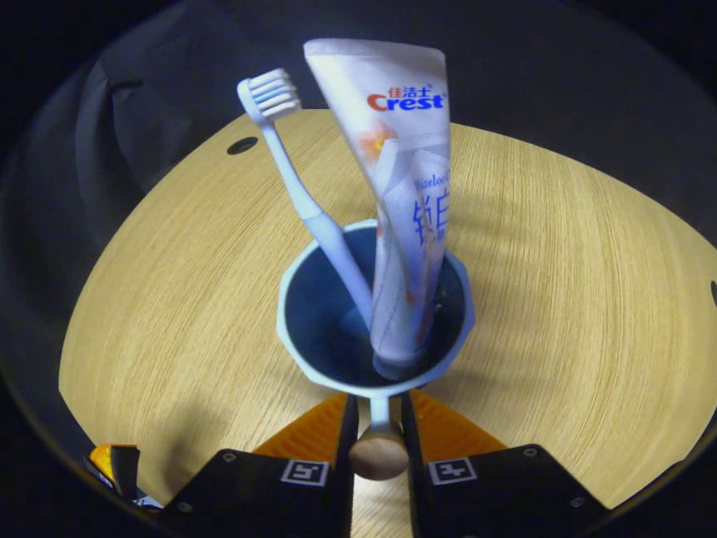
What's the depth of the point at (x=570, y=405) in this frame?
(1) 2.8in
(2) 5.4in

(2) 5.4in

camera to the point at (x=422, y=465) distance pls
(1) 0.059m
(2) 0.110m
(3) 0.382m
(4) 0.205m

(1) 0.059m

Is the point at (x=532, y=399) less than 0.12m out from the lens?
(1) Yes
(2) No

(2) No

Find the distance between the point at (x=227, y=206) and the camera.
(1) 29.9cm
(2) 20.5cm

(1) 29.9cm

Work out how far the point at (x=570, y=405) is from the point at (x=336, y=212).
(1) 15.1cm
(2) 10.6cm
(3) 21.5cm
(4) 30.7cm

(4) 30.7cm

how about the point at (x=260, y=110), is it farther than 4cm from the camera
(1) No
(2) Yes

(2) Yes

